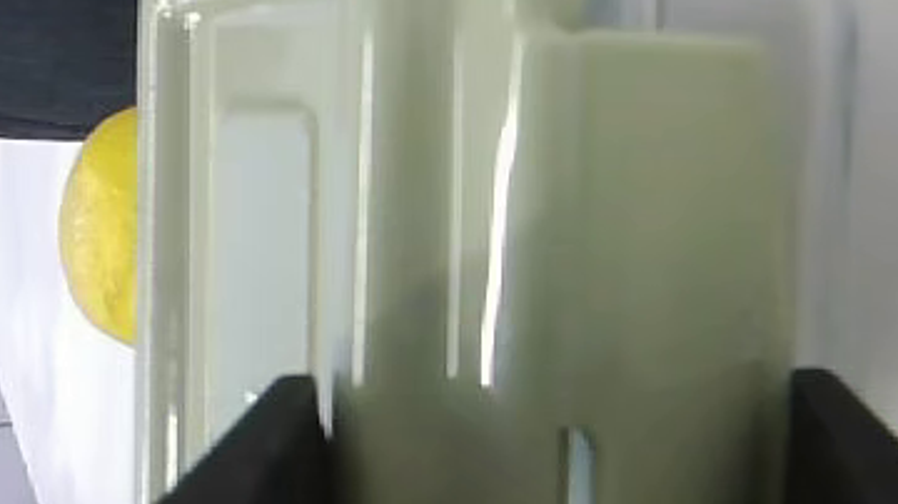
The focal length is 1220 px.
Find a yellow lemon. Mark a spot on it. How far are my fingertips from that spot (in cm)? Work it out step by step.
Where the fingertips would meet: pixel (550, 457), depth ≈ 12.1 cm
Yellow lemon: pixel (98, 195), depth ≈ 29.4 cm
Ahead = object depth − fingertip depth = 29.4 − 12.1 = 17.3 cm
Right of the fingertips ≈ -11.0 cm
Down from the fingertips ≈ -2.7 cm
Total distance = √(ahead² + right² + down²) = √(17.3² + (-11.0)² + (-2.7)²) = 20.7 cm
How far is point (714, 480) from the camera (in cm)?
10.4
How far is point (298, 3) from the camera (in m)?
0.123
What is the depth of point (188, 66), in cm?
15.4
